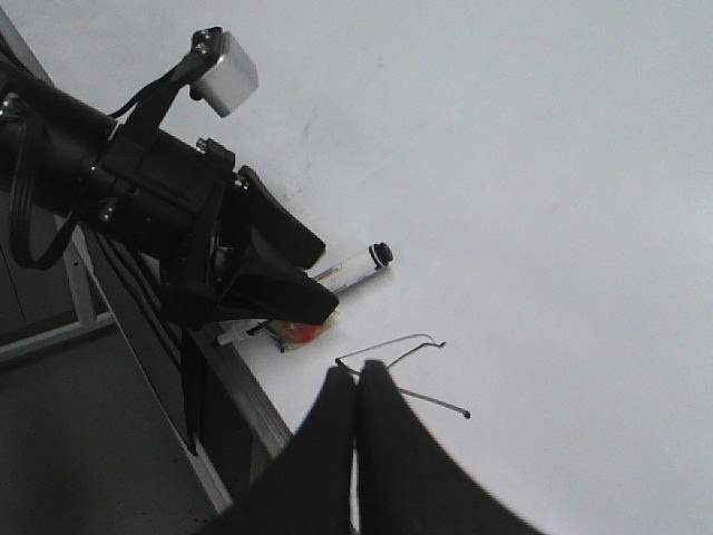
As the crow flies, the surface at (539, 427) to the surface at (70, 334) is 137.3 centimetres.
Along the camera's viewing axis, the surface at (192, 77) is 24.9 centimetres out.
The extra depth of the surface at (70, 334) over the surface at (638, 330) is 110.6 centimetres.
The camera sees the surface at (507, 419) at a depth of 28.3 centimetres.
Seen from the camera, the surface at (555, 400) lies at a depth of 27.6 centimetres.
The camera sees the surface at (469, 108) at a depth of 35.4 centimetres.
